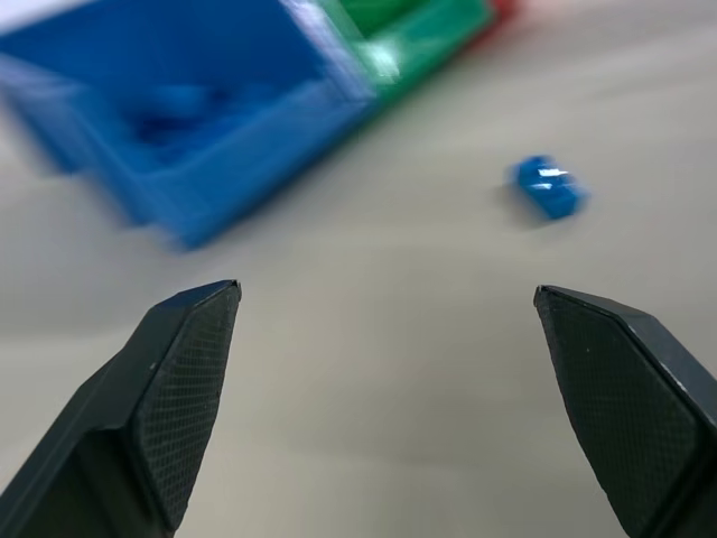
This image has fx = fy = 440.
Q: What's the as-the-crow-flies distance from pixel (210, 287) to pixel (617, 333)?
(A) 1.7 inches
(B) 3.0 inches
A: (B) 3.0 inches
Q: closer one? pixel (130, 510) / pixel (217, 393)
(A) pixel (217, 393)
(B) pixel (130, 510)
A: (B) pixel (130, 510)
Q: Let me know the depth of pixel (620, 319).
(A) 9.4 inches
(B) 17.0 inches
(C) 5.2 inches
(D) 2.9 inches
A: (D) 2.9 inches
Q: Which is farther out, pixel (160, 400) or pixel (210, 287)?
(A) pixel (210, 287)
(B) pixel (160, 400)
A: (A) pixel (210, 287)
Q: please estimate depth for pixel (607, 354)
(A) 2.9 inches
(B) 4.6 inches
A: (A) 2.9 inches
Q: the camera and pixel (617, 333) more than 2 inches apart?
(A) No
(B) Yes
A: (B) Yes
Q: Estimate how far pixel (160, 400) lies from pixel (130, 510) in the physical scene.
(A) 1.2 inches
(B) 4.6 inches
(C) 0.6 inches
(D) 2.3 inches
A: (C) 0.6 inches
